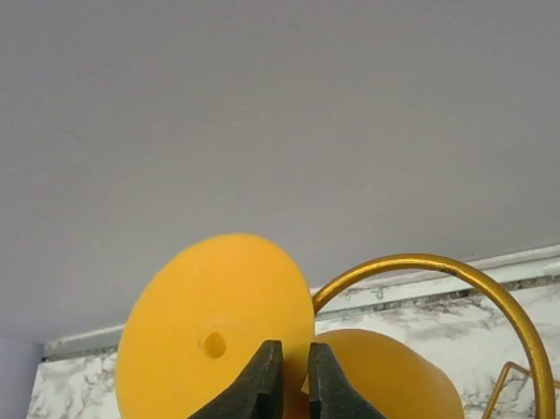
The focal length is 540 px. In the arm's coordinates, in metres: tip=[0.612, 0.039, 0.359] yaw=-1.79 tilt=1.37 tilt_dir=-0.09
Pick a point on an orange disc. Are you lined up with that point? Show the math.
Orange disc: pixel (223, 300)
Spot straight below the gripper: (300, 353)
Gap right in the picture ≈ -0.023 m
Gap up in the picture ≈ 0.019 m
Picture right, in the arm's axes = (cos(yaw), sin(yaw)) = (cos(-1.79), sin(-1.79)) = (-0.217, -0.976)
Picture up, in the arm's axes = (-sin(yaw), cos(yaw)) = (0.976, -0.217)
Move = gap right · picture right + gap up · picture up = -0.023 · (-0.217, -0.976) + 0.019 · (0.976, -0.217) = (0.024, 0.018) m
New position = tip + move = (0.612, 0.039) + (0.024, 0.018) = (0.636, 0.057) m
Length of the move = √(0.024² + 0.018²) = 0.030 m
Lined up (within 0.02 m)? 0.030 ≥ 0.02, so no
